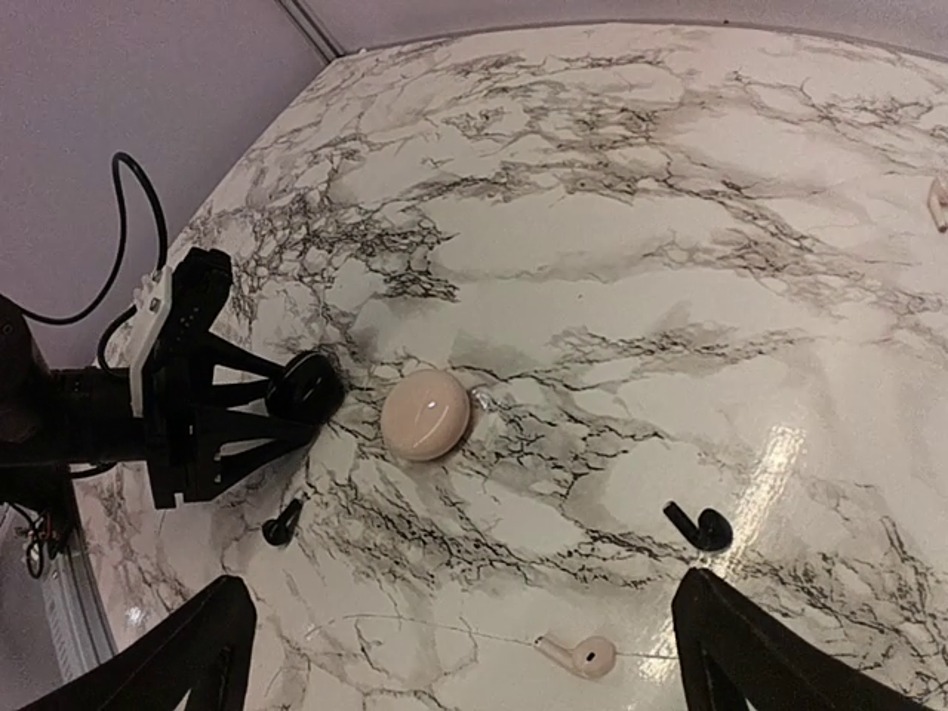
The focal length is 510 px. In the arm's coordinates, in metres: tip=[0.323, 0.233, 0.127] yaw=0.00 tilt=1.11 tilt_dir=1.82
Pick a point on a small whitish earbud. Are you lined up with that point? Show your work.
Small whitish earbud: pixel (590, 659)
Where the gripper would land if lowered straight down: (598, 626)
Offset right in the image ~ -0.004 m
Offset up in the image ~ -0.013 m
Image right, in the arm's axes = (cos(yaw), sin(yaw)) = (cos(0.00), sin(0.00)) = (1.000, 0.000)
Image up, in the arm's axes = (-sin(yaw), cos(yaw)) = (0.000, 1.000)
Move = offset right * image right + offset up * image up = -0.004 * (1.000, 0.000) + (-0.013) * (0.000, 1.000) = (-0.004, -0.013) m
Goal = tip + move = (0.323, 0.233) + (-0.004, -0.013) = (0.319, 0.220) m
Length of the move = sqrt((-0.004)**2 + (-0.013)**2) = 0.014 m
Lined up (within 0.02 m)? 0.014 < 0.02, so yes
